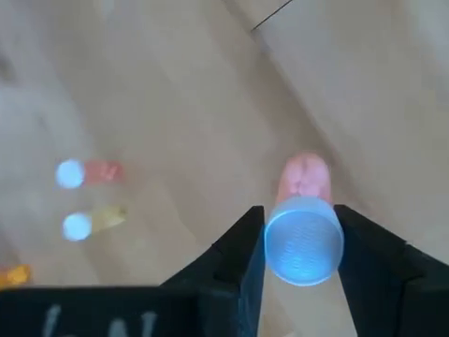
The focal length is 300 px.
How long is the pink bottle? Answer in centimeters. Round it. I make the pink bottle about 7 centimetres.
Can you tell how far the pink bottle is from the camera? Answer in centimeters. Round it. 29 centimetres, roughly.
